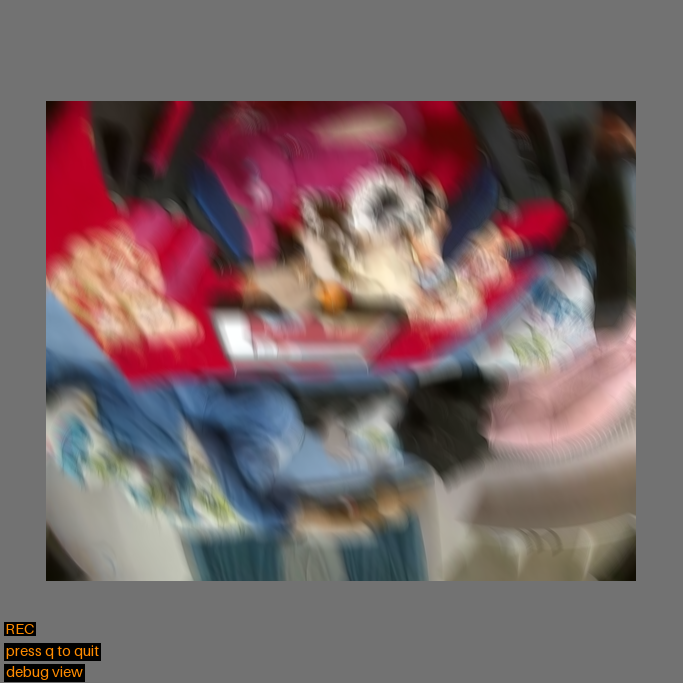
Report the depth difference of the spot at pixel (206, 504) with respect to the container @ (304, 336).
Around 7.9 centimeters deeper.
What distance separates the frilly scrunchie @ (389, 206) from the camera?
Depth: 17.5 centimeters.
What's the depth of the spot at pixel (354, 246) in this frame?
Somewhere near 24.0 centimeters.
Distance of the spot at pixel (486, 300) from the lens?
I'd estimate 41.0 centimeters.
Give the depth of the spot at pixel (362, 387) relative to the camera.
Estimated at 92.0 centimeters.
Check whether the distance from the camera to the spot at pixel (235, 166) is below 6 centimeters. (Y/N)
N
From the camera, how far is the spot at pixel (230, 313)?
29.9 centimeters, roughly.
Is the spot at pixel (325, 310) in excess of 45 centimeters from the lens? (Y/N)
N
